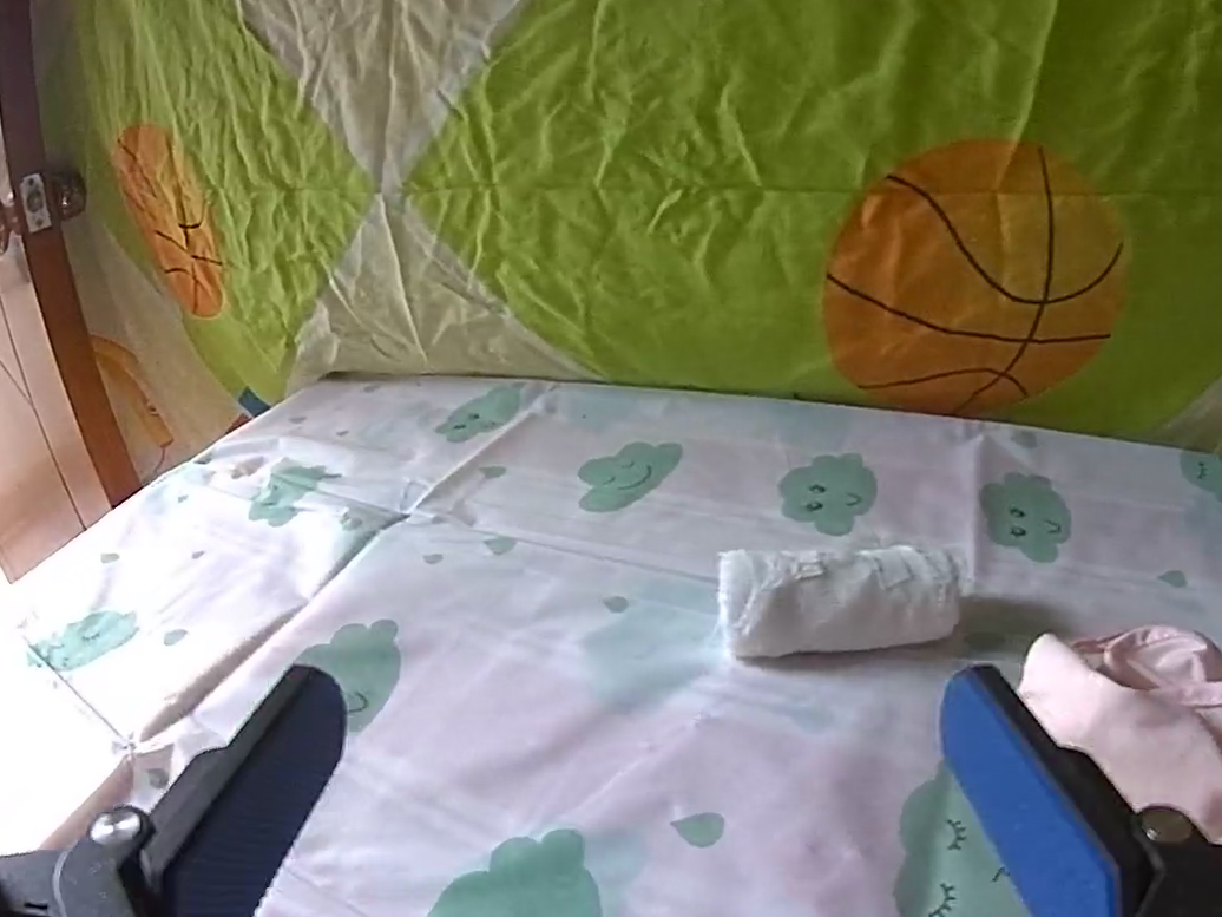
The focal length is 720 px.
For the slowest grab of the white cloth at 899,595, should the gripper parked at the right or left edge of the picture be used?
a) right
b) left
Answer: b)
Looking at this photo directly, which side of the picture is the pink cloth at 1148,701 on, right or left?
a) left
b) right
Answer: b)
